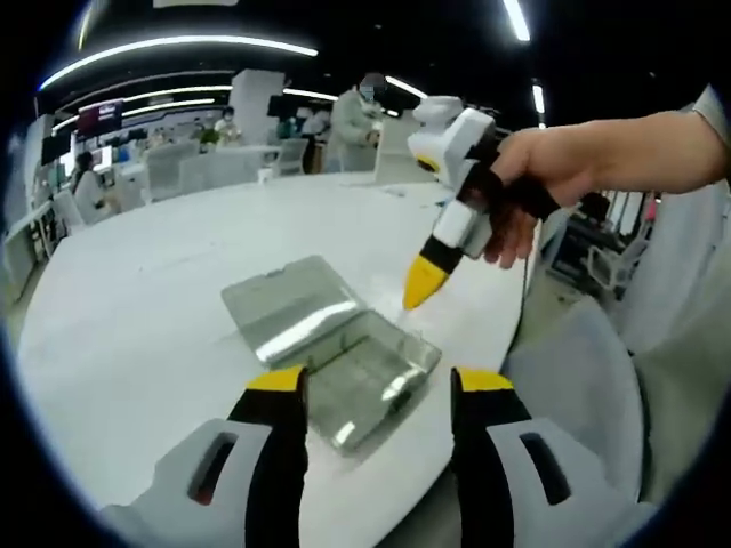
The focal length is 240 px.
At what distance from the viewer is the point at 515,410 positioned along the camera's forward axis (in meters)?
0.063

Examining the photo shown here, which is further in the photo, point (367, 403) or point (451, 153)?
point (367, 403)

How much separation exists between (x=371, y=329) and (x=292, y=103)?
13.982 ft

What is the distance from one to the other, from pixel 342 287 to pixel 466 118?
0.891 ft

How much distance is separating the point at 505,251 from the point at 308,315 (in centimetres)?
24.3

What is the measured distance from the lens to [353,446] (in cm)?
19.6

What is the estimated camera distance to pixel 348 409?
23.5 cm

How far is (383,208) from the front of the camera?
899 mm

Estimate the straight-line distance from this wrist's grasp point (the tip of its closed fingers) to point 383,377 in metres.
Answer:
0.181

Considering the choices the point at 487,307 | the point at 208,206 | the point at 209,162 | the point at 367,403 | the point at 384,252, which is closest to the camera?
the point at 367,403

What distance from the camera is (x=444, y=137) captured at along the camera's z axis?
182mm

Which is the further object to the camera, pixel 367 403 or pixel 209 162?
pixel 209 162

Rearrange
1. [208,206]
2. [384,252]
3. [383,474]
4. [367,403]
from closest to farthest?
[383,474], [367,403], [384,252], [208,206]

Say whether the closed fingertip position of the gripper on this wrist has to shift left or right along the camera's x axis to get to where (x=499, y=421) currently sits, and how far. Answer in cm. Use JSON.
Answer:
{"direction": "right", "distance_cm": 4.3}

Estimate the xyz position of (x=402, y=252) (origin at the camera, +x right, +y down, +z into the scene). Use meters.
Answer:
(0.066, -0.031, 0.593)

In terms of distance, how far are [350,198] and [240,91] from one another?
464.4cm

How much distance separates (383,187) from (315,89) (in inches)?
168.76

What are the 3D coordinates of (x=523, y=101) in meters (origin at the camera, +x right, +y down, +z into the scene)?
(2.917, -3.244, 3.290)

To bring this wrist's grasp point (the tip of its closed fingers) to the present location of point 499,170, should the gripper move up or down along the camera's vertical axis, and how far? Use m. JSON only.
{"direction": "up", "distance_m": 0.126}

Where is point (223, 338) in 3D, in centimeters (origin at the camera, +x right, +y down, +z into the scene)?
(-21.3, 10.2, 28.0)

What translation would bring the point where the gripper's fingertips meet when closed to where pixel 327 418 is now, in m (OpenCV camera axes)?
(-0.050, 0.114, 0.096)

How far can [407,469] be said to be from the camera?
0.179 m

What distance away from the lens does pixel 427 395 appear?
0.265m

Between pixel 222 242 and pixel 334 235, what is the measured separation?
11.38 inches

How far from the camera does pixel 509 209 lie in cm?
21.0

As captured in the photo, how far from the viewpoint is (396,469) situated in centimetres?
17.8

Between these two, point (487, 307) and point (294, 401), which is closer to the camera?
point (294, 401)
